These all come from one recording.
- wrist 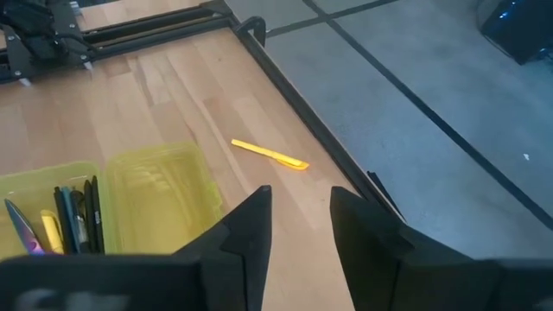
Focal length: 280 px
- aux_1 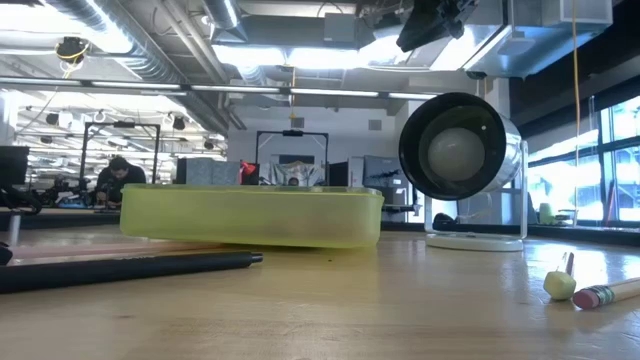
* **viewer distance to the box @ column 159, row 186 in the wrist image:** 0.4 m
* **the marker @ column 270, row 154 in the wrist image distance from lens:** 0.5 m
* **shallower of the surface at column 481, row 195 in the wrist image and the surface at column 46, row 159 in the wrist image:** the surface at column 46, row 159 in the wrist image
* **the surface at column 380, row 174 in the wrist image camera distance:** 1.5 m
